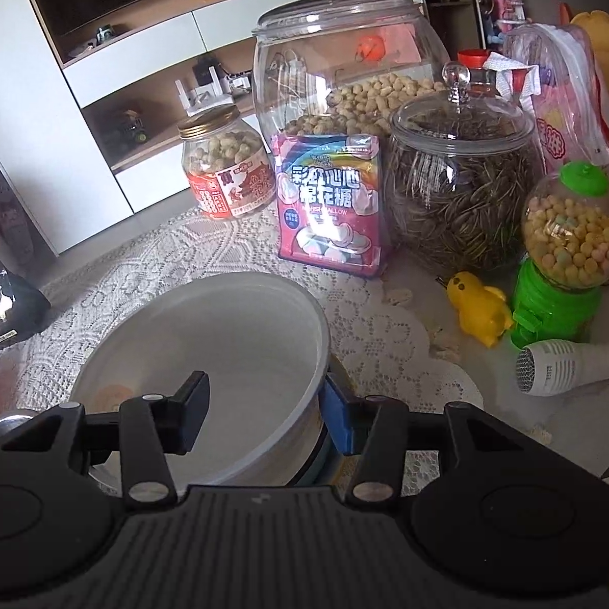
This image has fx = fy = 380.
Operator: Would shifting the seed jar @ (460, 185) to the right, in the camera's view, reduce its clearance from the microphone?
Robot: yes
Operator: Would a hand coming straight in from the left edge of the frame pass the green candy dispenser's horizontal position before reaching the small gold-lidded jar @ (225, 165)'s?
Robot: no
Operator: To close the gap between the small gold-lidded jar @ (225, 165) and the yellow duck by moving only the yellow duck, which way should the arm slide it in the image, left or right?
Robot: left
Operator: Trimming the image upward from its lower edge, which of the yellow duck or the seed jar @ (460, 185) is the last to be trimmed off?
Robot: the seed jar
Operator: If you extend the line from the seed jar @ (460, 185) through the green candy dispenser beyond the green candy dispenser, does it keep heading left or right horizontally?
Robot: right
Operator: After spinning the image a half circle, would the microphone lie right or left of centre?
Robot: left
